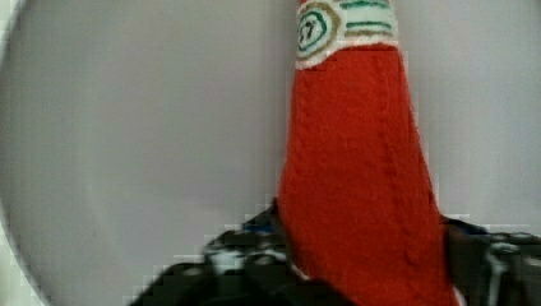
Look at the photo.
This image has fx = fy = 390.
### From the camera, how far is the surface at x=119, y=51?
17.5 cm

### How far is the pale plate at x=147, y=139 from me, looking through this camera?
17.8 cm

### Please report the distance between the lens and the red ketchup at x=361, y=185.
14.7 cm

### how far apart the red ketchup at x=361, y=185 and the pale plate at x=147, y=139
9.7 cm

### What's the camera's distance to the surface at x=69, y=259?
17.9 cm

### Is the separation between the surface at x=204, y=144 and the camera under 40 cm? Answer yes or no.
Yes

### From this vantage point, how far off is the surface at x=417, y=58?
18.0 cm

